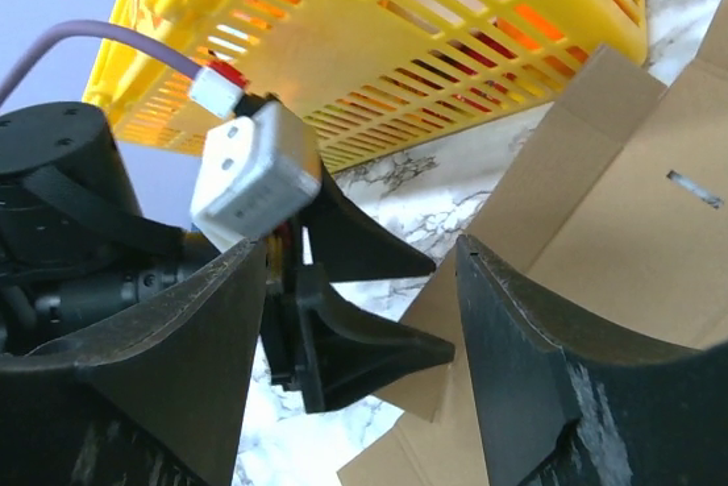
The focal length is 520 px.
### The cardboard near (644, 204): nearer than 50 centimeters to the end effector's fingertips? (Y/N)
Y

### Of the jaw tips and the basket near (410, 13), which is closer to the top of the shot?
the basket near (410, 13)

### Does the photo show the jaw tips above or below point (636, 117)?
below

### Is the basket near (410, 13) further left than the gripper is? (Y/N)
N

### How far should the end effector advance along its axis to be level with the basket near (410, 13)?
around 15.4 centimeters

